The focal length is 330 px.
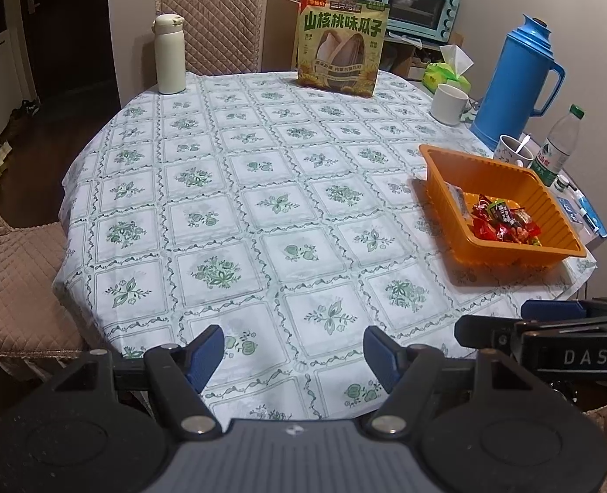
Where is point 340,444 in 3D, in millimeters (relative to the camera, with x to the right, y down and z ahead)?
(7, 38, 54)

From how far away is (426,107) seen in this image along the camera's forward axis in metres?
0.76

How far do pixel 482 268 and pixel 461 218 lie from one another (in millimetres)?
95

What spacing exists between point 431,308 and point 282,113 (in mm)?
464

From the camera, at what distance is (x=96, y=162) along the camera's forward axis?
17.83 inches

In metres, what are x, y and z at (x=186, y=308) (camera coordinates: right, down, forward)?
(-0.120, 0.063, 0.315)

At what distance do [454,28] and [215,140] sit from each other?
5.058 ft

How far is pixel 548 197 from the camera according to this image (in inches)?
18.12

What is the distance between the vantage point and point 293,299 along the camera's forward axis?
0.34m

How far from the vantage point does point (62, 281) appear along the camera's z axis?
33.6cm

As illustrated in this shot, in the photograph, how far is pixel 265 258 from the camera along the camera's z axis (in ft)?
1.21

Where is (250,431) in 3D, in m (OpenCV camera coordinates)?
(-0.011, 0.038, 0.058)

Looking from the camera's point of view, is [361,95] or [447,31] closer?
[361,95]

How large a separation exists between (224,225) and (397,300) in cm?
22.6

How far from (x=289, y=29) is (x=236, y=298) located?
1.19 metres

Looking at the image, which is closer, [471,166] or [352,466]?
[352,466]

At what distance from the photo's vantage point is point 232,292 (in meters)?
0.33

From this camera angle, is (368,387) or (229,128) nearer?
(368,387)

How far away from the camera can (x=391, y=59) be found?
1.36 m

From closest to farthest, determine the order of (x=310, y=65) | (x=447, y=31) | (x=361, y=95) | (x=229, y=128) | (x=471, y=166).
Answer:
1. (x=471, y=166)
2. (x=229, y=128)
3. (x=310, y=65)
4. (x=361, y=95)
5. (x=447, y=31)

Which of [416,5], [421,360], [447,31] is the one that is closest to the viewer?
[421,360]

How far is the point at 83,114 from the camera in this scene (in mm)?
1936

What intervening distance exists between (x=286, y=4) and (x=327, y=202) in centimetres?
110.2
